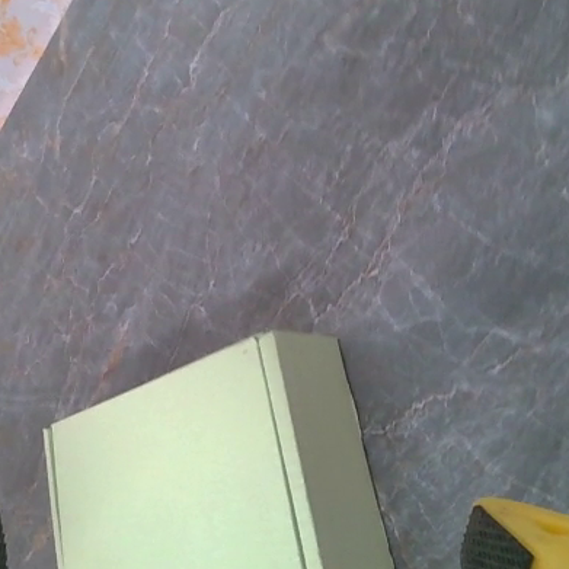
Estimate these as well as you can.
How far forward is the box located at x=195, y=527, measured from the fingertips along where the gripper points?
3.1 in
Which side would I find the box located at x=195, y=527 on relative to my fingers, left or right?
left
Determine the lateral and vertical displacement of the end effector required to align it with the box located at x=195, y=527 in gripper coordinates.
left by 0.5 in, down by 3.3 in
